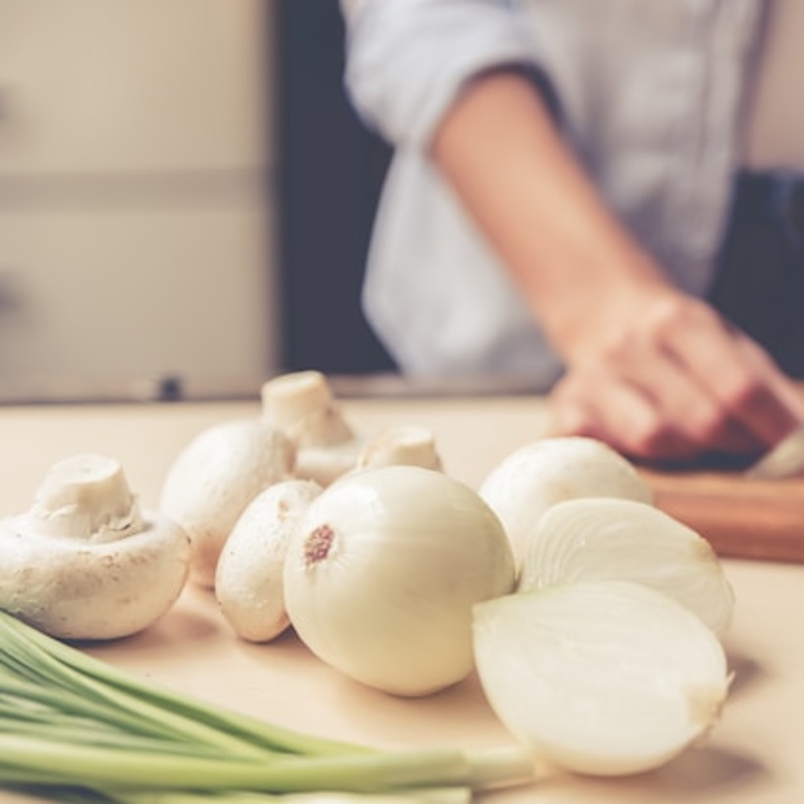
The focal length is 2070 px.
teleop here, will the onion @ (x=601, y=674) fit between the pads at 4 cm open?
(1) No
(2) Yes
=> 1
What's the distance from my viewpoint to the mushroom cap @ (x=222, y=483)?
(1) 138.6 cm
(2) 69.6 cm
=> 2
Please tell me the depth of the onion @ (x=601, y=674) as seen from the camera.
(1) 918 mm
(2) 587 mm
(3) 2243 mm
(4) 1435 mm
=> 2
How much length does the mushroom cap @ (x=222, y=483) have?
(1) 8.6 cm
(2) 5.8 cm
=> 2
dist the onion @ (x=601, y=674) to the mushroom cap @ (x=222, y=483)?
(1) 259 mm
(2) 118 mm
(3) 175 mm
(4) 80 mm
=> 3
